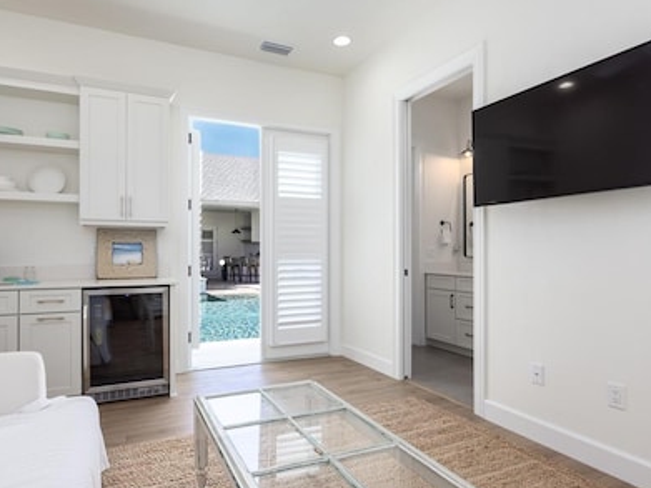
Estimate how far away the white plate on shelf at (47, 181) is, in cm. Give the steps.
Endpoints: (27, 181), (66, 181)
True size ≈ 30.5 cm
Apparent size = 66 - 27 = 39 px
Focal length ≈ 420 px
Depth = focal length · true size / apparent size = 420 · 30.5 / 39 = 328.5 cm
